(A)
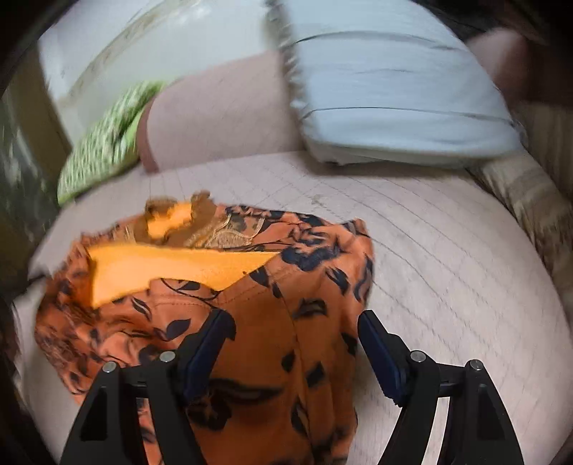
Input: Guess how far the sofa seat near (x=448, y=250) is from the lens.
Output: 198 millimetres, roughly.
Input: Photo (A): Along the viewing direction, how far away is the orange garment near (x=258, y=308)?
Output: That's 144 millimetres.
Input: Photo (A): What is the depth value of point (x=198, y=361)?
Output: Its depth is about 72 millimetres.
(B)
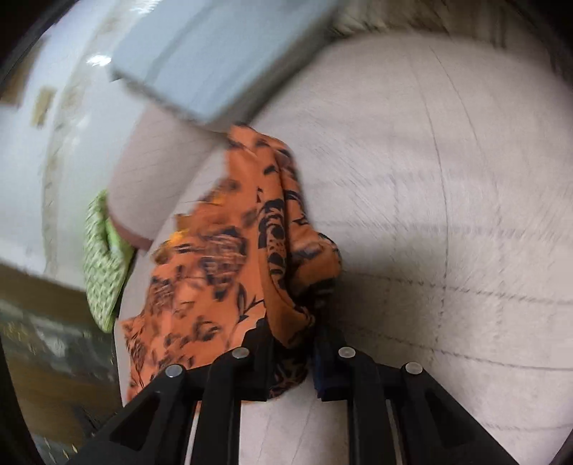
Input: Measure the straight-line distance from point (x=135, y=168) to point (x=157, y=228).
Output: I'd say 180 millimetres.
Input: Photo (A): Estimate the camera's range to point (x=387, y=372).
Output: It's about 69 millimetres away.
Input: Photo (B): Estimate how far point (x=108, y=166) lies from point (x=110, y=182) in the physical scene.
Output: 276 millimetres
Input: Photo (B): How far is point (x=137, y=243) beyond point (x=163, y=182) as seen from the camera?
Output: Around 111 millimetres deeper.
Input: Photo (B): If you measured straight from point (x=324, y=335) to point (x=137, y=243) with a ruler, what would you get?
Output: Roughly 657 millimetres.
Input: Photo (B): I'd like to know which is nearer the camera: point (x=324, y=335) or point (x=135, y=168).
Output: Point (x=324, y=335) is closer to the camera.
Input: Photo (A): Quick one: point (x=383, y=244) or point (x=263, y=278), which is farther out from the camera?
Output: Probably point (x=383, y=244).
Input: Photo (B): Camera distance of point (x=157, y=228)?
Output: I'd say 523 millimetres.
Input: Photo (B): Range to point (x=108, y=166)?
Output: Roughly 577 millimetres.
